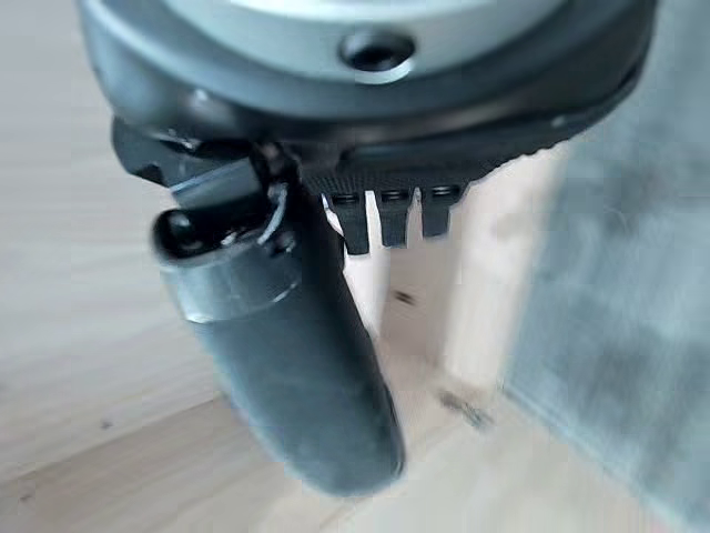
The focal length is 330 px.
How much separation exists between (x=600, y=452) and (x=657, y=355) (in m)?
0.192

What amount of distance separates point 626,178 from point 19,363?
2.795ft

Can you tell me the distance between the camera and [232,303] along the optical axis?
2.74 inches

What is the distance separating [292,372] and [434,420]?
548mm

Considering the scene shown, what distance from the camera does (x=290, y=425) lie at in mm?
92

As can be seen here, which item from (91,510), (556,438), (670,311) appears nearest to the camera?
(91,510)

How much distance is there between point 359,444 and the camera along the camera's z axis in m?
0.098

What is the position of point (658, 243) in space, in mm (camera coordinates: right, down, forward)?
(447, -49, 491)

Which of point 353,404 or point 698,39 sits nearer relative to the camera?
point 353,404

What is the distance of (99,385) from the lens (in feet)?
1.536

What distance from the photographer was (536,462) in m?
0.530

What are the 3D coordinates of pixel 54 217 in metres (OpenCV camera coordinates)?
(-0.345, -0.070, 0.392)

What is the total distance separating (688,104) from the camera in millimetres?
440

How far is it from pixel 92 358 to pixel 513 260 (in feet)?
2.142

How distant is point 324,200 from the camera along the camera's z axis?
9.3 centimetres

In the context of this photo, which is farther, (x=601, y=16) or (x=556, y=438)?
(x=556, y=438)

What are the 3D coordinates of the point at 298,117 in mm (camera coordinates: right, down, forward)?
(-8, -24, 51)

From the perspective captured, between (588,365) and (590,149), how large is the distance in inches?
14.35

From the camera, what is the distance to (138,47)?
4.5 centimetres

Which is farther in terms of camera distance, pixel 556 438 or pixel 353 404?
pixel 556 438

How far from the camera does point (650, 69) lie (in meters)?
0.462

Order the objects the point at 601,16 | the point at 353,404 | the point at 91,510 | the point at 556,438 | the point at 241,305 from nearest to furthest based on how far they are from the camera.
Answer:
the point at 601,16
the point at 241,305
the point at 353,404
the point at 91,510
the point at 556,438

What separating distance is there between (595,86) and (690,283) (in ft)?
2.015
